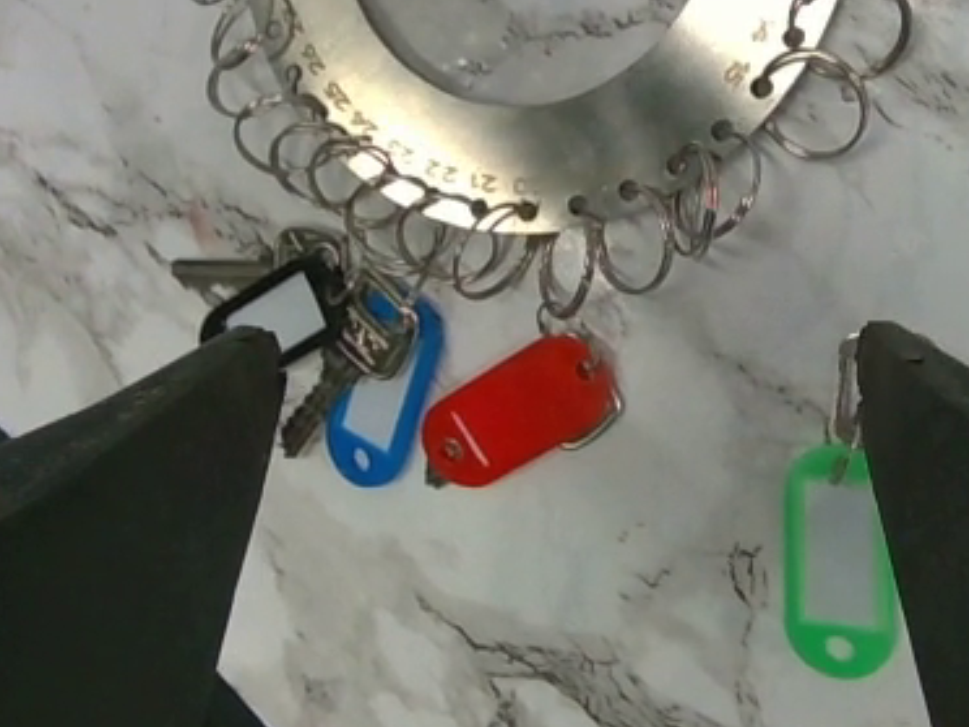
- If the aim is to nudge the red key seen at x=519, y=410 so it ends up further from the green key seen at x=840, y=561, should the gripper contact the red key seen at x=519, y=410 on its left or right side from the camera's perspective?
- Right
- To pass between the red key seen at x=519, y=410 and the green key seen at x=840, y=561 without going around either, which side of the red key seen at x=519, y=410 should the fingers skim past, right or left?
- Right
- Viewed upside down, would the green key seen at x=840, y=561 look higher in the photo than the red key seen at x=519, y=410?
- Yes
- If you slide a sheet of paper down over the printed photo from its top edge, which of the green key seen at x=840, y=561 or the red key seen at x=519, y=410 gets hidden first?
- The red key
